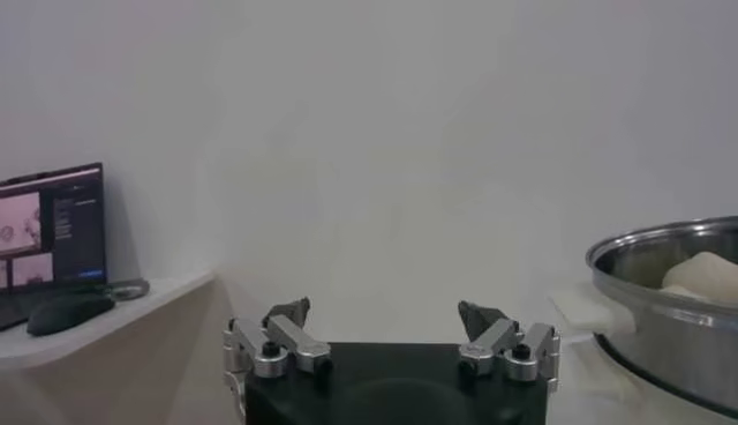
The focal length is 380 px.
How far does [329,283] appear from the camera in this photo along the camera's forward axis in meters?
0.732

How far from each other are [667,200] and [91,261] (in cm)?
105.8

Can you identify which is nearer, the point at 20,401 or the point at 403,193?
the point at 403,193

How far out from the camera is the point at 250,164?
731 mm

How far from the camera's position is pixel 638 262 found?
0.407 meters

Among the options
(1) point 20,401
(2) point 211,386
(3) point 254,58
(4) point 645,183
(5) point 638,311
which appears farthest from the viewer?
(1) point 20,401

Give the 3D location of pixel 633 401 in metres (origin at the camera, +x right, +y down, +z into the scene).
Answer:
(0.208, 0.148, 0.297)

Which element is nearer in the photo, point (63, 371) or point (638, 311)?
point (638, 311)

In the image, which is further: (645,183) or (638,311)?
(645,183)

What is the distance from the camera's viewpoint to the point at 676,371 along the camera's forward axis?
10.27 inches

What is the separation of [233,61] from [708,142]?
82.4cm

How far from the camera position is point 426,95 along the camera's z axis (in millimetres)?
666

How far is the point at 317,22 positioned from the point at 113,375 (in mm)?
870

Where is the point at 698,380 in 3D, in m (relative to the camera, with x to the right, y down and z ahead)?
(0.217, 0.110, 0.249)

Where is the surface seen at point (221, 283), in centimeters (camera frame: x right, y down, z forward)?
(-30.2, 14.1, 76.9)

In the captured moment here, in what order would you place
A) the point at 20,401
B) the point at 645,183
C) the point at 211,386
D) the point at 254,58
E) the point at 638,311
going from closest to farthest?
the point at 638,311 → the point at 645,183 → the point at 254,58 → the point at 211,386 → the point at 20,401

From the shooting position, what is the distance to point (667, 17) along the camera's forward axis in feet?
1.939

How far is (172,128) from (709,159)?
94.9cm

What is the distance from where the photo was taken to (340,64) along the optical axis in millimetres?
684

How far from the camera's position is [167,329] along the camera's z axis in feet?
2.635

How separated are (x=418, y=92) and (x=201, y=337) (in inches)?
25.84

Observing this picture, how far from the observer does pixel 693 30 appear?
585 mm

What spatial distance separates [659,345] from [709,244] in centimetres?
21.4
